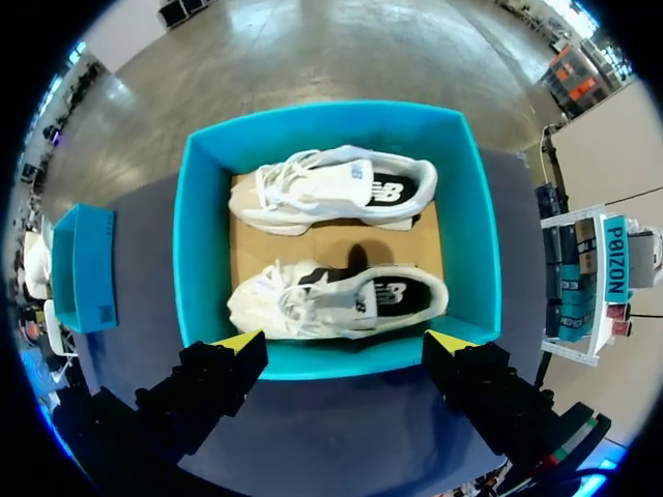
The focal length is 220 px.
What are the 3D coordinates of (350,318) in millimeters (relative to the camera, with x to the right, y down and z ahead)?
(5, 69, 227)

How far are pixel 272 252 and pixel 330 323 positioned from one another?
16.2 centimetres

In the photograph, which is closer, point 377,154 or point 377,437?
point 377,154

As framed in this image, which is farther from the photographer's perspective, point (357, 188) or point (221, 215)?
point (221, 215)

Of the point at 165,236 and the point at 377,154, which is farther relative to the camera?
the point at 165,236

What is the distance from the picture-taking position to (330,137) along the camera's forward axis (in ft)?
0.892

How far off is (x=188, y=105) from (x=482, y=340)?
2259 millimetres

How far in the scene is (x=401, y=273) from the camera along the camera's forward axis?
0.787 ft

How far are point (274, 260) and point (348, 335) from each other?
6.94 inches

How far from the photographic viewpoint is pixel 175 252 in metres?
0.192

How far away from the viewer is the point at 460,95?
4.095ft

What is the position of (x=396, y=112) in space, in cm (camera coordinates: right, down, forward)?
(6.3, -17.9, 22.7)

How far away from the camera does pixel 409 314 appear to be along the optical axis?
0.274 meters

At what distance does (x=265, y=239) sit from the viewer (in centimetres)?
33.1

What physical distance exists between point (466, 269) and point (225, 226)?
0.375m

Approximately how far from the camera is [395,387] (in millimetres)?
329

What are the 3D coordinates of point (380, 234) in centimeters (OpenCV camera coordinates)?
(5.5, -3.2, 34.1)

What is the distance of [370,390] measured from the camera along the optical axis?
326mm

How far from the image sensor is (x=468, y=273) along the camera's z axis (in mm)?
268

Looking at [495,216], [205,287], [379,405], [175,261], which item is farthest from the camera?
[495,216]

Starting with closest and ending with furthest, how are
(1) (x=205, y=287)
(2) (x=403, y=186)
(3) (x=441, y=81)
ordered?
(1) (x=205, y=287) < (2) (x=403, y=186) < (3) (x=441, y=81)

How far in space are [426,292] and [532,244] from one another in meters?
0.343

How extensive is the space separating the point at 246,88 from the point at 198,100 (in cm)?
47.4
